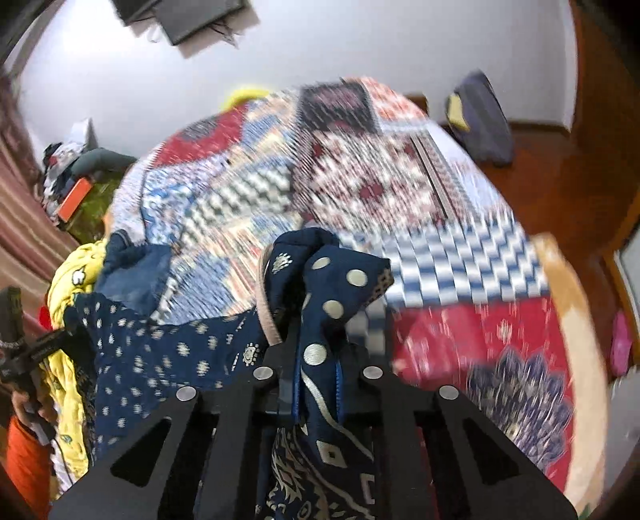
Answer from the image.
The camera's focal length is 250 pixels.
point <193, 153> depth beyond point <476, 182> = 9 inches
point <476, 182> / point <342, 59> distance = 41 inches
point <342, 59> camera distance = 34 inches
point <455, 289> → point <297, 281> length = 5 inches
